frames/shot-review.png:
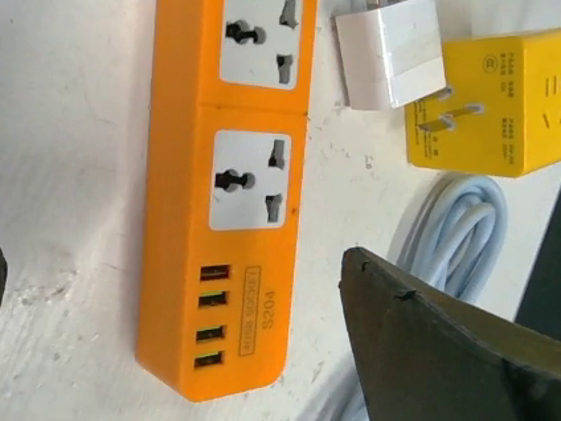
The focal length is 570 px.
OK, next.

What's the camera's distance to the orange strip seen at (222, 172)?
around 191 mm
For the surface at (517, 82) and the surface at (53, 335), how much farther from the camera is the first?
around 56 mm
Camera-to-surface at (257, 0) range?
around 187 mm
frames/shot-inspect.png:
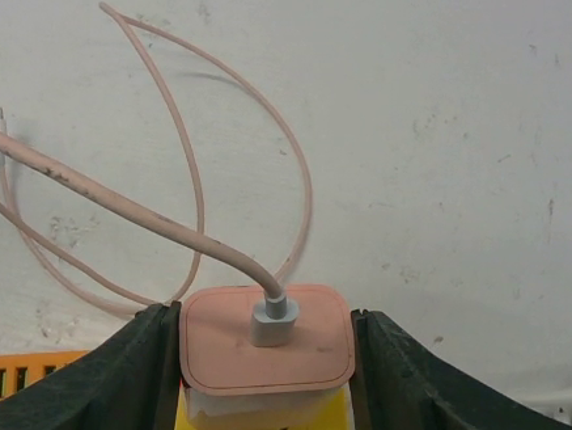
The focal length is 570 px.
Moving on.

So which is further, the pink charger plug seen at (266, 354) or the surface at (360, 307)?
the surface at (360, 307)
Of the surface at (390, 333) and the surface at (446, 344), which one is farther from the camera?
the surface at (446, 344)
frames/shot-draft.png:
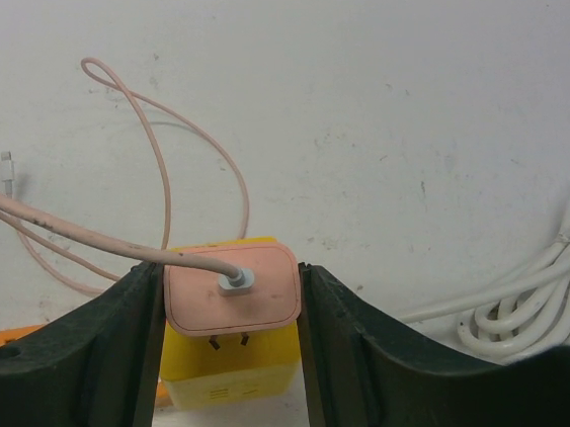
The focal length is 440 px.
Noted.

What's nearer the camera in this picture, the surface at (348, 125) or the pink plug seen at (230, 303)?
the pink plug seen at (230, 303)
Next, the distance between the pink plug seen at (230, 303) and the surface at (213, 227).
around 174 mm
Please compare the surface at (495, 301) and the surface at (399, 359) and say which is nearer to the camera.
the surface at (399, 359)
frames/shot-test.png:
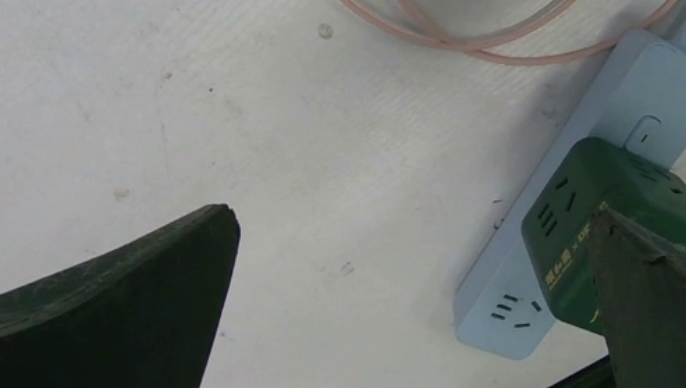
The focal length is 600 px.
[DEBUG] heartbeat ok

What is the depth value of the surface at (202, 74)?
around 284 mm
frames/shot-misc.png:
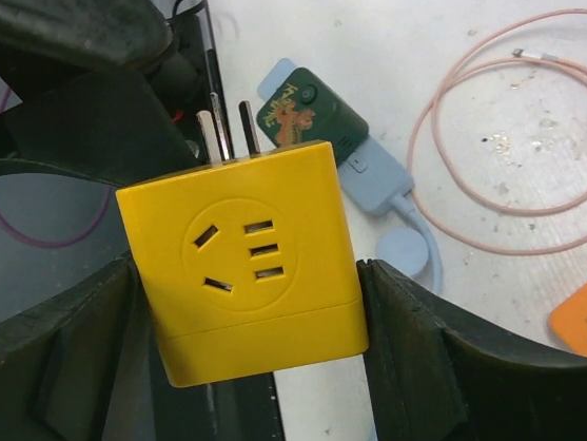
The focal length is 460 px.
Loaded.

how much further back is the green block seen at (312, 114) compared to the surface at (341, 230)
around 206 mm
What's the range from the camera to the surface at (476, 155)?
around 354 mm
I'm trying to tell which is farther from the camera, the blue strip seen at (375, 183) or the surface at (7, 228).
the surface at (7, 228)
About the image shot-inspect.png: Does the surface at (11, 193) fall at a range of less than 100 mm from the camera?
nope
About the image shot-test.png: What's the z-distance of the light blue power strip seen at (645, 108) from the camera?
around 233 mm
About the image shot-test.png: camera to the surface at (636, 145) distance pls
around 239 mm
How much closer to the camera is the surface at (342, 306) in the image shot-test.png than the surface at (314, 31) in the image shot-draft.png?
90 mm
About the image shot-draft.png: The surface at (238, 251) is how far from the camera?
around 140 mm
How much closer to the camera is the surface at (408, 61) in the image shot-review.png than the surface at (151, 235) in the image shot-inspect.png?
54 mm
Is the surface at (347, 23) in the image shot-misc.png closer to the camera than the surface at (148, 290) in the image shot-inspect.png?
nope
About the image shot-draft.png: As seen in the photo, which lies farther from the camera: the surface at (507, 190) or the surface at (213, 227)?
the surface at (507, 190)
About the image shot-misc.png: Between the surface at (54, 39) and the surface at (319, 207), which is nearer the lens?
the surface at (54, 39)
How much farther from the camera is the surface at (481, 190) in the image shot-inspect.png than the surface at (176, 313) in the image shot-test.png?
196 mm
